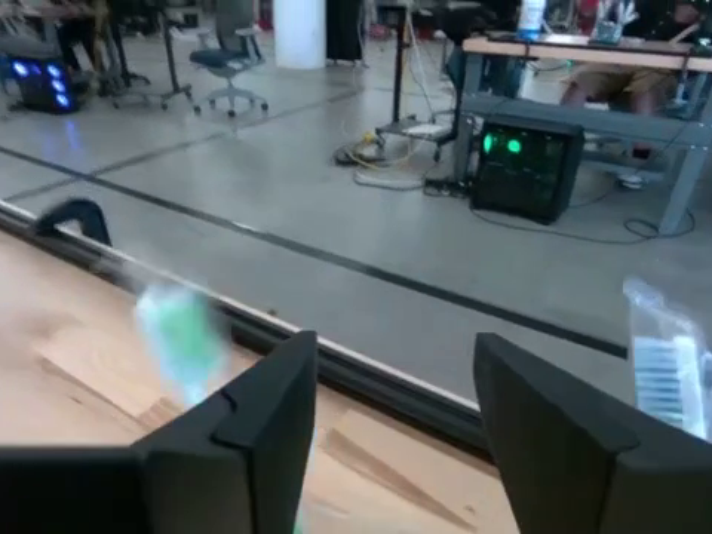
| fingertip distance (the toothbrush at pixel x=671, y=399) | 3.5 in. |
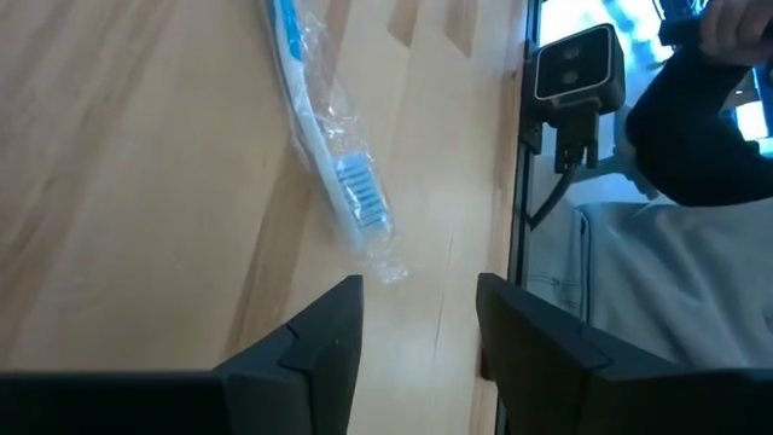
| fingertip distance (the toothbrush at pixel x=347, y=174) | 2.0 in. |
